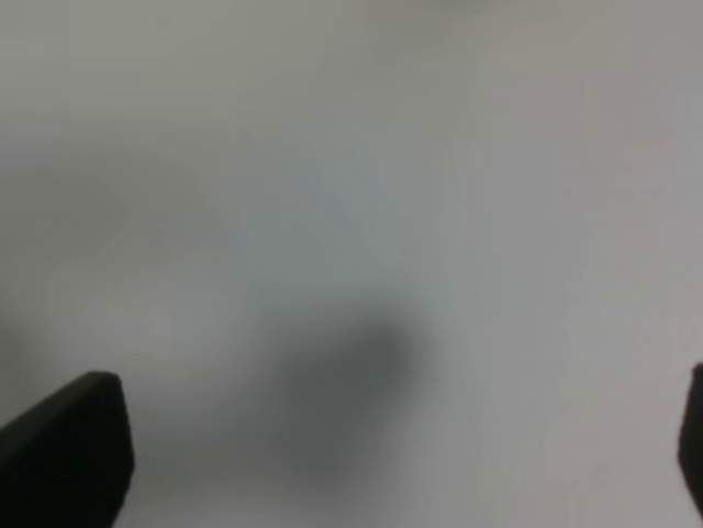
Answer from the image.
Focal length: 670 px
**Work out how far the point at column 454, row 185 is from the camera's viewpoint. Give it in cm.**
Looks like 17.8 cm.

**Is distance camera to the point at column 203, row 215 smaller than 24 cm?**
Yep.

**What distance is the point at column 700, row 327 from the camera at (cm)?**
About 16.6 cm from the camera.

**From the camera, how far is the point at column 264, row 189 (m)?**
The point at column 264, row 189 sits about 0.183 m away.

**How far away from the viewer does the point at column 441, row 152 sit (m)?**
The depth is 0.179 m.

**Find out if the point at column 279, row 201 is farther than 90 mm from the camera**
Yep.

